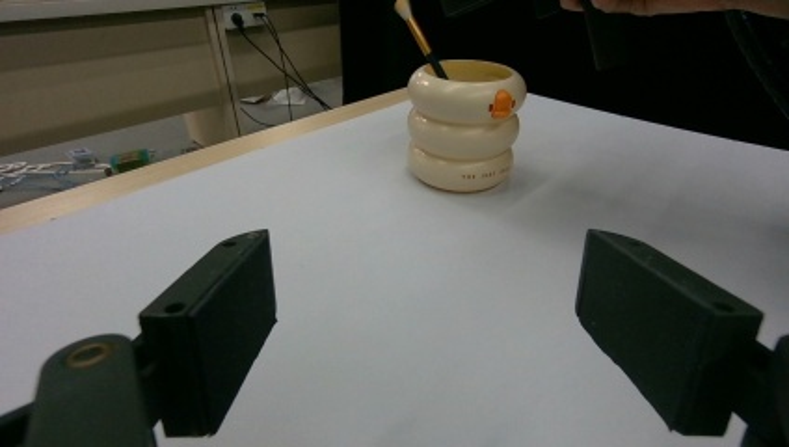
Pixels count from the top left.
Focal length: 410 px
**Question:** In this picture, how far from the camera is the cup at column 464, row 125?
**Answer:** 34 centimeters

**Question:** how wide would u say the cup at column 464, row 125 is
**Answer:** 10 centimeters

